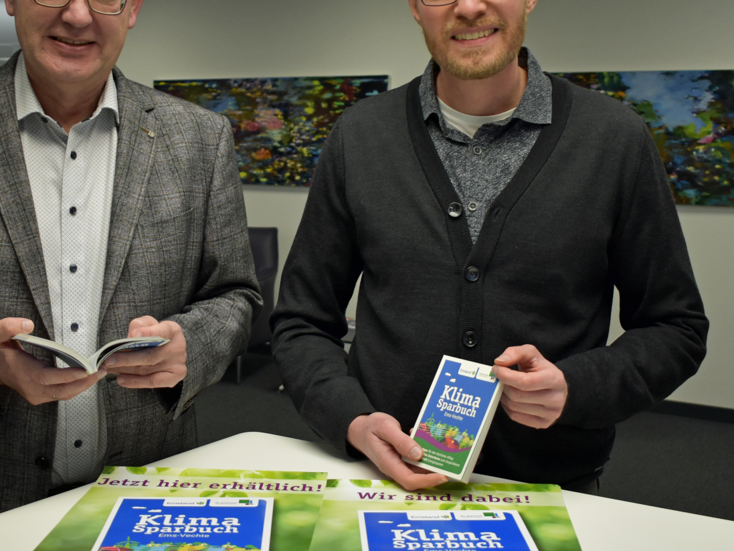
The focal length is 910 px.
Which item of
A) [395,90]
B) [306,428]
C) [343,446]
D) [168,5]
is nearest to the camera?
[343,446]

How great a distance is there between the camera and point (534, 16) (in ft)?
20.8

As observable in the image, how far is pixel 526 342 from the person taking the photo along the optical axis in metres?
1.65

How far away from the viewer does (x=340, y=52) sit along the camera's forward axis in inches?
280

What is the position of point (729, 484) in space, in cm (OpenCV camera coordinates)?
(194, 112, 503)

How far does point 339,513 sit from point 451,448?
21 cm

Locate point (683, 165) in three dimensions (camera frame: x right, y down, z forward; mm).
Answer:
(2050, -718, 6031)

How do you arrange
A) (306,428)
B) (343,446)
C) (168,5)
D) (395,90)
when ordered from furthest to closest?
(168,5)
(306,428)
(395,90)
(343,446)

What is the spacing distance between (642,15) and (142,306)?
525 cm

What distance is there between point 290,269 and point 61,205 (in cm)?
45

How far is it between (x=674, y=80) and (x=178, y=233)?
5048mm

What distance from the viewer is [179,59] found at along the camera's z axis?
25.7 feet

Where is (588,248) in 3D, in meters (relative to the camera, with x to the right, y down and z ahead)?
(0.40, -0.05, 1.67)

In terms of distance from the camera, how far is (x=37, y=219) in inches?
62.3

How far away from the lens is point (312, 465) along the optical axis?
159 centimetres

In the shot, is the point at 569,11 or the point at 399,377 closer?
the point at 399,377

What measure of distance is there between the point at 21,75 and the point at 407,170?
0.74 metres

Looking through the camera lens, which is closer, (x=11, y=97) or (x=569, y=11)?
(x=11, y=97)

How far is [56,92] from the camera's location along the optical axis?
1.63m

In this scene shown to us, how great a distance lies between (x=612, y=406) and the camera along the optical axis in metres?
1.58

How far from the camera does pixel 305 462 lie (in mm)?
1603

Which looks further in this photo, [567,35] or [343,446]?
[567,35]

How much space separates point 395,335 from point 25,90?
2.68ft
